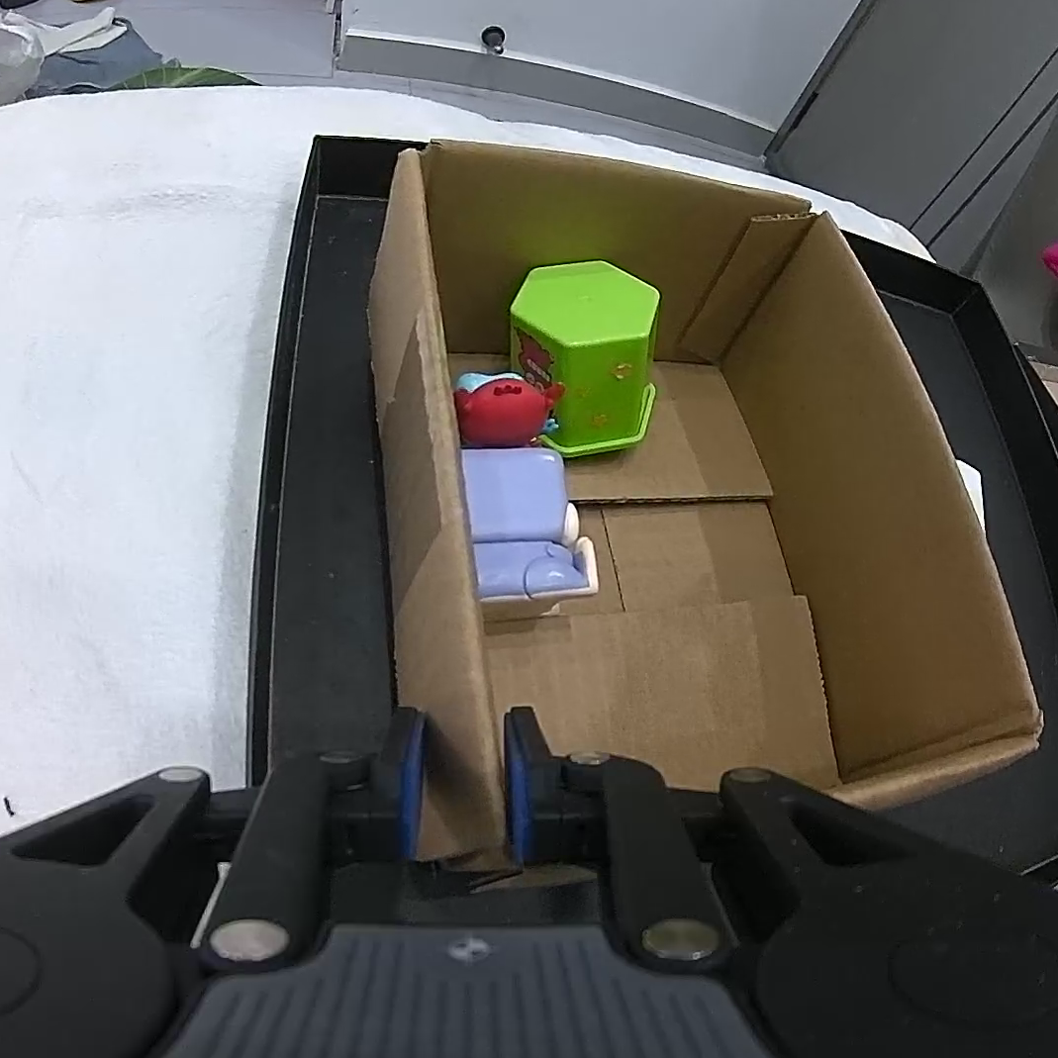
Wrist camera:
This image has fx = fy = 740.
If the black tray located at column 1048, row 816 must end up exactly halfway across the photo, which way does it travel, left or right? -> left
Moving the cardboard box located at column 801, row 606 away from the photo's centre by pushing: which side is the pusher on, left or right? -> left
